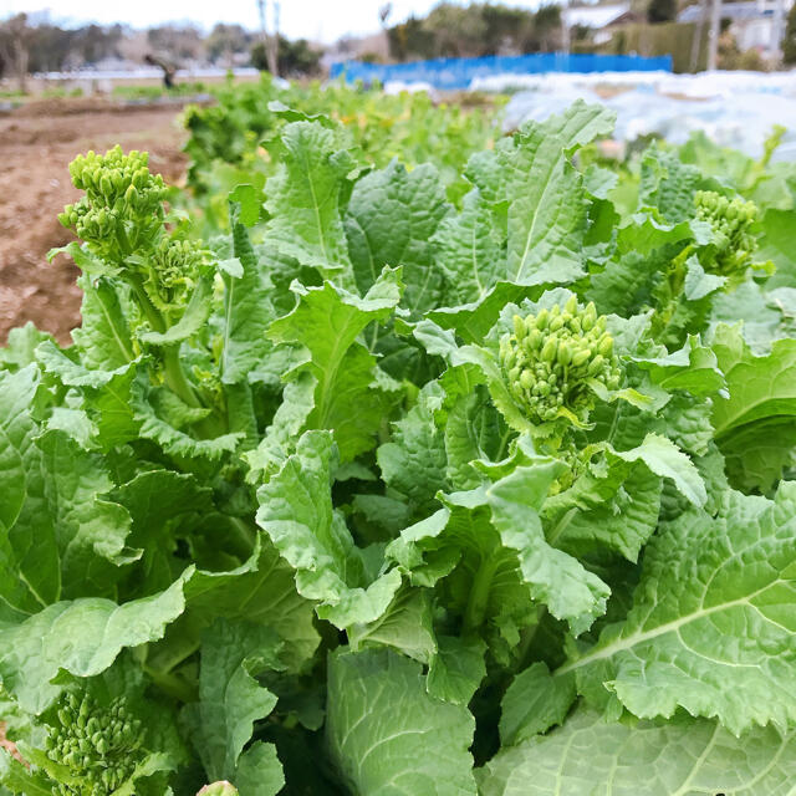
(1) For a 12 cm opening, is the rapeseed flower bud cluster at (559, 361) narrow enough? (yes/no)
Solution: Yes
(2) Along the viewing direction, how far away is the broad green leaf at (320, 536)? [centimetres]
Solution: 56.5 cm
